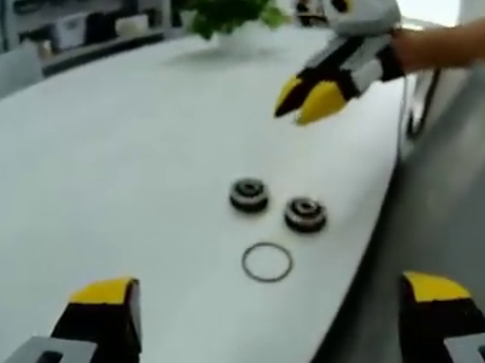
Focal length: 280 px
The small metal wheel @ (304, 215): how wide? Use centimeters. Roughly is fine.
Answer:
about 4 centimeters
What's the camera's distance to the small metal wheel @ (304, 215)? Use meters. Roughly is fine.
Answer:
about 0.27 meters
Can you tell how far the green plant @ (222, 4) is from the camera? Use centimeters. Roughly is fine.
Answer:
about 80 centimeters
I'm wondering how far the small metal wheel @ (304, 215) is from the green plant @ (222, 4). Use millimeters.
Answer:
about 764 millimeters
